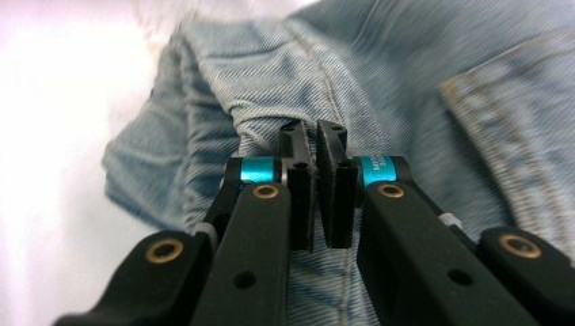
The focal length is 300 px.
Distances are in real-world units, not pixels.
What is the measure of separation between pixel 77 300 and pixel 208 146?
8.2 centimetres

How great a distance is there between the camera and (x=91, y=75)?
16.3 centimetres

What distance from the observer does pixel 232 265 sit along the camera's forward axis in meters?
0.054

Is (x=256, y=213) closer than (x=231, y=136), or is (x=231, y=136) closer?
(x=256, y=213)

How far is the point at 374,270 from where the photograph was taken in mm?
71

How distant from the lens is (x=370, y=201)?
0.236ft

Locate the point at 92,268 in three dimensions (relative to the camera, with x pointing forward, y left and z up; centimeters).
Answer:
(12.4, 8.3, -4.5)

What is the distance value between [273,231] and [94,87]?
15.3cm

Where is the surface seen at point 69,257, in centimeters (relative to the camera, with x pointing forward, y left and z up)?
(12.5, 9.3, -4.0)

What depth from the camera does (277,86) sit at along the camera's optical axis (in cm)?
10.8

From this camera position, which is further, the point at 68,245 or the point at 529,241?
the point at 68,245

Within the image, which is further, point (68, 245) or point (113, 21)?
point (113, 21)

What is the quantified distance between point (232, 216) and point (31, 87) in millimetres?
160

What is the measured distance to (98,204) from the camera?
0.135 metres

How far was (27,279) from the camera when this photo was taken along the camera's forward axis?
0.120m

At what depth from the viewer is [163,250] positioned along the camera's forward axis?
61mm

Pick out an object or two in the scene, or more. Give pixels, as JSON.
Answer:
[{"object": "denim", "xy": [419, 61]}]

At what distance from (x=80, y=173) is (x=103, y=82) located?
55 mm
